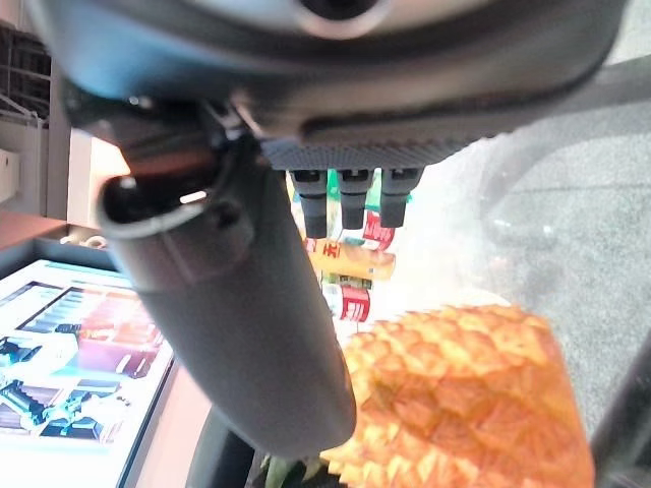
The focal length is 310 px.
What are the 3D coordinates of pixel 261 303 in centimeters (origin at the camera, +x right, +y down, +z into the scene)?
(-1.5, 1.1, 7.2)

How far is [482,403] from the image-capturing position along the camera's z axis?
15.4cm

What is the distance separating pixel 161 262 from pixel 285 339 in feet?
0.118

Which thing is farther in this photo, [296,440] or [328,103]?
[296,440]

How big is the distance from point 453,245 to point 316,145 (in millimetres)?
387

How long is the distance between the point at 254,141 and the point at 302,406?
7.8 cm

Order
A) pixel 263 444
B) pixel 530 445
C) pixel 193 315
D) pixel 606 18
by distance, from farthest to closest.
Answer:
1. pixel 530 445
2. pixel 263 444
3. pixel 193 315
4. pixel 606 18

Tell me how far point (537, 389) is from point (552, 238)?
6.54 inches

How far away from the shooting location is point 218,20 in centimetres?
4.3

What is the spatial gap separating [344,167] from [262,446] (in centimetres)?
9.2

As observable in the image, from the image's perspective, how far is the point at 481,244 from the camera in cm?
35.2

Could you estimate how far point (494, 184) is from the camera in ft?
1.139

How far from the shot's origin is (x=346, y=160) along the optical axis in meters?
0.068

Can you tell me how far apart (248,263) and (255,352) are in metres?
0.025

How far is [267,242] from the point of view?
68mm

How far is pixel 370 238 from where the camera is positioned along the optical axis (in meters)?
0.479

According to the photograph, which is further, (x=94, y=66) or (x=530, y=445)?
(x=530, y=445)

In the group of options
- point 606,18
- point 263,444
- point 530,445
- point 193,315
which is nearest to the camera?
point 606,18

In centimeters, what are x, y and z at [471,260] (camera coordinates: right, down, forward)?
(17.3, 0.7, 36.4)

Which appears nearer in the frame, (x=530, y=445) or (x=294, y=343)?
(x=294, y=343)

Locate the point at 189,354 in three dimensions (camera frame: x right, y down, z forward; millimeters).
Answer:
(-33, 24, 76)

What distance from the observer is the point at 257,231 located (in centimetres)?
6.5

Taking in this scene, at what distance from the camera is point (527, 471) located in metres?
0.140
